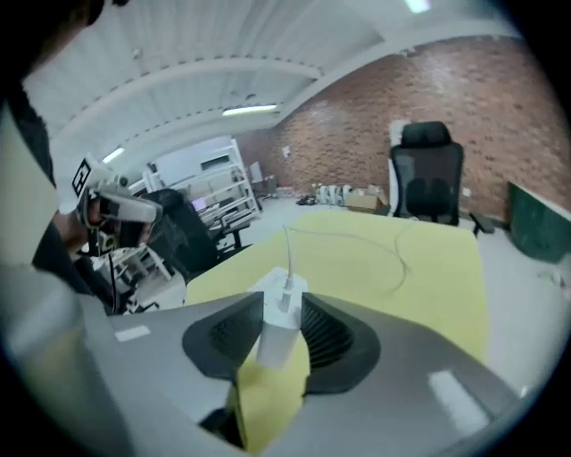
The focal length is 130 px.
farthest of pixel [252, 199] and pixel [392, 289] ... Pixel [252, 199].
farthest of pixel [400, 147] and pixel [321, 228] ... Pixel [400, 147].
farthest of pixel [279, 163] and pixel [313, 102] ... Pixel [279, 163].
